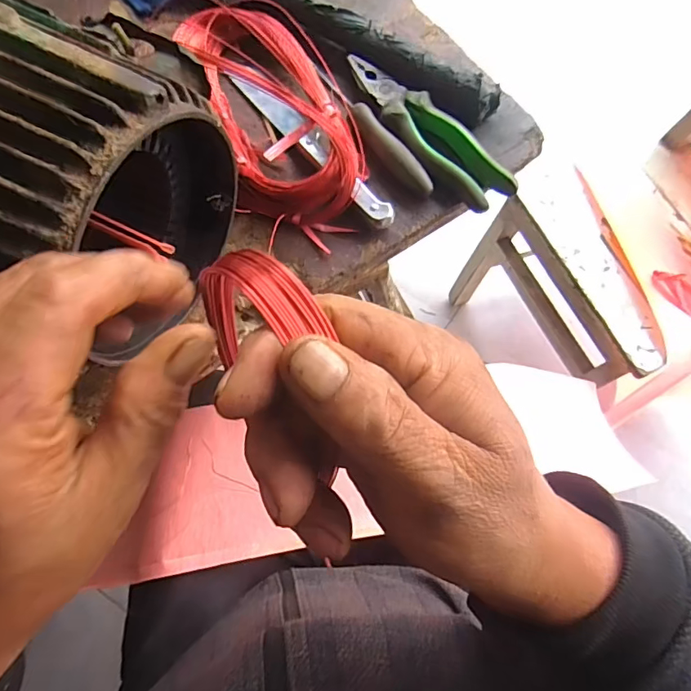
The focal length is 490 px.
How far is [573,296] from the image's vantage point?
699mm

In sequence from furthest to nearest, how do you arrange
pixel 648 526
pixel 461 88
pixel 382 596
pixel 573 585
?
pixel 461 88 → pixel 382 596 → pixel 648 526 → pixel 573 585

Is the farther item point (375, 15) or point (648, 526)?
point (375, 15)

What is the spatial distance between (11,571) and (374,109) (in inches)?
16.82

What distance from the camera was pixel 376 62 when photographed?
457 mm

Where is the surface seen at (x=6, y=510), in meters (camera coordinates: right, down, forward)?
(-0.092, 0.045, 0.134)

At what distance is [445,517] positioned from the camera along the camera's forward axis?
150mm

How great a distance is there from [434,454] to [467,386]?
0.025 meters

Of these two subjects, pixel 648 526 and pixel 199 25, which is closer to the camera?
pixel 648 526

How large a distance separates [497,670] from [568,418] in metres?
0.487

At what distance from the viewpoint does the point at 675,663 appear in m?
0.191

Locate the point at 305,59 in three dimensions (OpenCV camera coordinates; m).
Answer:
(-0.036, -0.256, 0.443)

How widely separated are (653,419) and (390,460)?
1091 mm

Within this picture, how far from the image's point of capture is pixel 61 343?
0.140 m

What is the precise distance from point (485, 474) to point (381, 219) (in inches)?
11.42

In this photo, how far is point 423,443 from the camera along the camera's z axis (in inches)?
5.82

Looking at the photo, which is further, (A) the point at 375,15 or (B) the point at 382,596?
(A) the point at 375,15

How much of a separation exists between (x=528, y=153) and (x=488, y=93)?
6.3 cm

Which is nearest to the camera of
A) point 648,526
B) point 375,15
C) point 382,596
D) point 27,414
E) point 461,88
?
point 27,414

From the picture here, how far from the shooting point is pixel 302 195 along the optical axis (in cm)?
41.0

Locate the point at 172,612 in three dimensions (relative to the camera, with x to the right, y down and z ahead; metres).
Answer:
(-0.152, 0.234, 0.433)

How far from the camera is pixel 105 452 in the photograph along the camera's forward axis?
15.6cm

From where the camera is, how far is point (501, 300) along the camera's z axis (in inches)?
45.80
